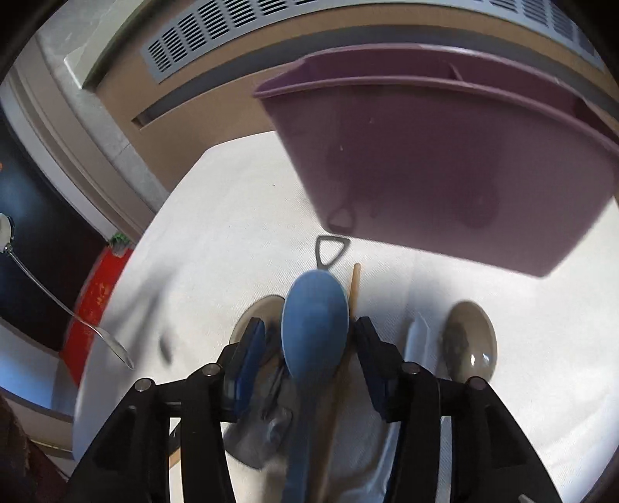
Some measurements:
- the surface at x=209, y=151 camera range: 322 millimetres.
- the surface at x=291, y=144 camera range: 112 millimetres.
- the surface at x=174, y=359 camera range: 148 millimetres.
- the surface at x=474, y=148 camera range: 69 millimetres.
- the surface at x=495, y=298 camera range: 108 millimetres.
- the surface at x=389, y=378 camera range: 72 millimetres.
